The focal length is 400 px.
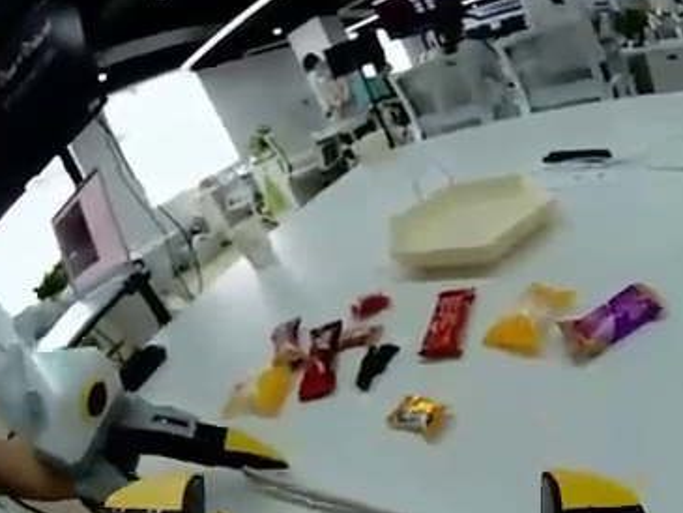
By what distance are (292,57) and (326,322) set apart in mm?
6646

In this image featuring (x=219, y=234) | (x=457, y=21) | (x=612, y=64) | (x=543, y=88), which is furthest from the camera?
(x=219, y=234)

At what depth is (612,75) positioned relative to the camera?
1.43m

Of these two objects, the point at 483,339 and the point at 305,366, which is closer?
the point at 483,339

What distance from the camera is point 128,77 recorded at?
4425 millimetres

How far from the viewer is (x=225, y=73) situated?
5395 millimetres

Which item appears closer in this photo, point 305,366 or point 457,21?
point 305,366

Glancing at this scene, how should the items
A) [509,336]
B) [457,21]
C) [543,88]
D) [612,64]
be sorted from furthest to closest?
[457,21], [612,64], [543,88], [509,336]

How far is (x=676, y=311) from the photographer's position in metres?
0.21

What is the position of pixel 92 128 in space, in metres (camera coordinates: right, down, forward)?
(-3.146, -1.674, 4.113)

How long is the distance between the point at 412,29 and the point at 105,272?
8.566 feet

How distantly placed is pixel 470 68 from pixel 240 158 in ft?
13.96

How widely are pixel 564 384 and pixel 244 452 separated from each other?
0.22 meters

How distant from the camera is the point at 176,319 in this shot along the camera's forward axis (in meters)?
0.71

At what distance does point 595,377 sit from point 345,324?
26.0cm

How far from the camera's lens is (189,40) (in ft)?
14.19

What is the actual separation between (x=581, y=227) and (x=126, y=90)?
561.6 centimetres

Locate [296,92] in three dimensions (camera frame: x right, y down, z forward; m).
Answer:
(-0.756, -2.665, 6.045)

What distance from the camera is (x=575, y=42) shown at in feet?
4.40

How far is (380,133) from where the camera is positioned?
1173 millimetres

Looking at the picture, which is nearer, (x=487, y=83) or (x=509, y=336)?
(x=509, y=336)

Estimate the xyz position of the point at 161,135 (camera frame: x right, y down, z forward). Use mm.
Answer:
(-2426, -1657, 4800)

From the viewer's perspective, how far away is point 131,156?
449.5 cm
